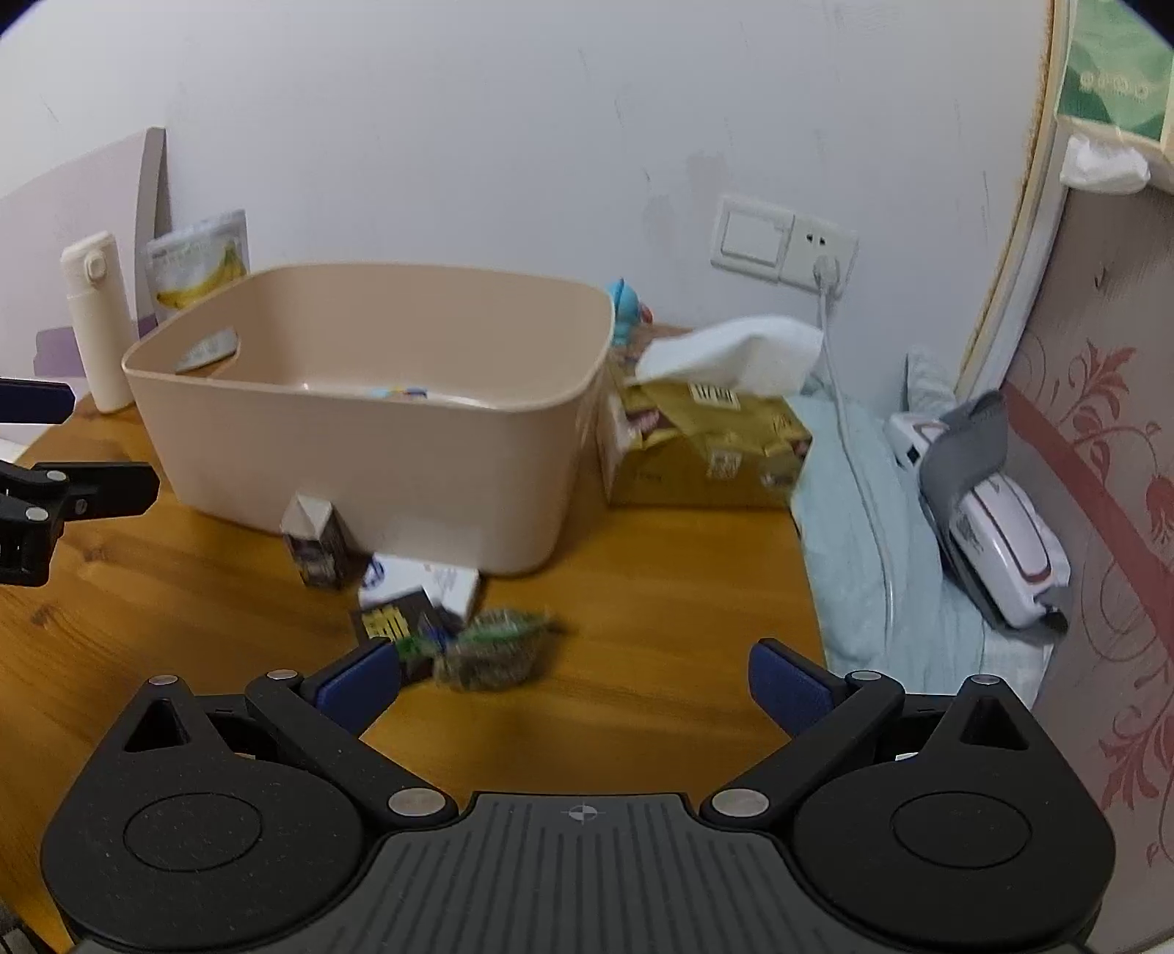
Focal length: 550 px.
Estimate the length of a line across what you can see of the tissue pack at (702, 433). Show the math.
Actual span: about 8.2 cm
Opposite edges: (686, 505), (713, 385)
Span in the image = sqrt((713 - 686)^2 + (505 - 385)^2) = 123 px
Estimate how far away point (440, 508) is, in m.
0.26
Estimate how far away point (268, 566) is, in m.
0.29
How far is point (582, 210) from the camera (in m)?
0.56
